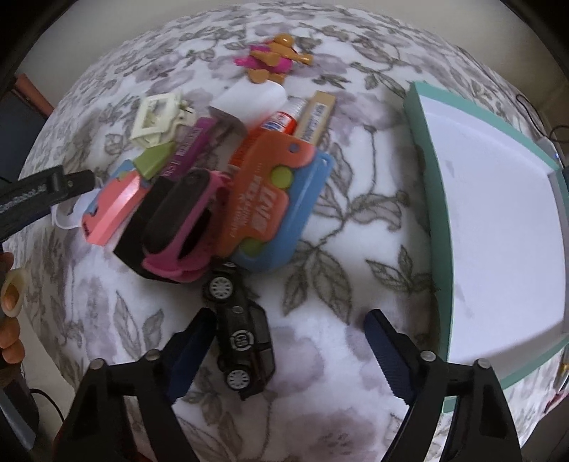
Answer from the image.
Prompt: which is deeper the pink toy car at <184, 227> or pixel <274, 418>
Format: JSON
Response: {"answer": "pixel <274, 418>"}

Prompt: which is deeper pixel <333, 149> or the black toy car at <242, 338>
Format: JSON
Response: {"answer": "pixel <333, 149>"}

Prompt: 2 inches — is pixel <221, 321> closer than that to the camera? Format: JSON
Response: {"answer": false}

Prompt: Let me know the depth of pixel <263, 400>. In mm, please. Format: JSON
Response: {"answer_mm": 111}

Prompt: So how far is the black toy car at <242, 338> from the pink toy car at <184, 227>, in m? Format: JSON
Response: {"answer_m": 0.058}

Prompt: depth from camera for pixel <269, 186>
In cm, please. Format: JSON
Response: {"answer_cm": 9.7}

